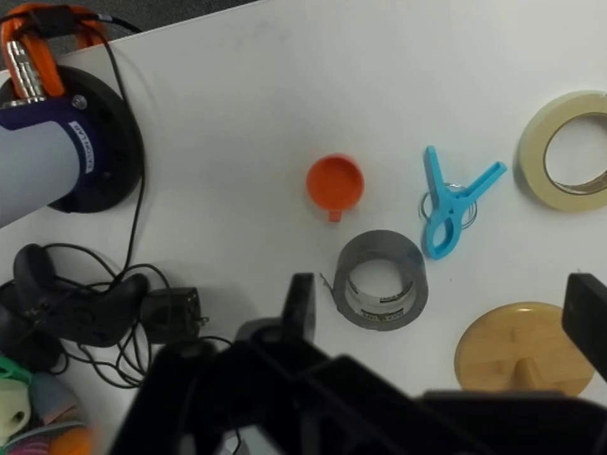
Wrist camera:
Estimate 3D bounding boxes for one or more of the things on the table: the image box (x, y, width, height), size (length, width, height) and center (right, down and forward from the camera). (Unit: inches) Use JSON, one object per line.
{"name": "orange cup", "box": [306, 154, 58, 68], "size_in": [2.3, 2.1, 1.8], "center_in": [1.4, -1.8, 18.7]}
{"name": "blue plastic clamp", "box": [424, 146, 83, 114], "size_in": [4.3, 3.2, 0.9], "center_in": [6.2, -0.9, 18.8]}
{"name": "gray duct tape roll", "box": [331, 230, 97, 101], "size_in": [4.1, 3.9, 2.0], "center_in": [3.3, 2.2, 20.0]}

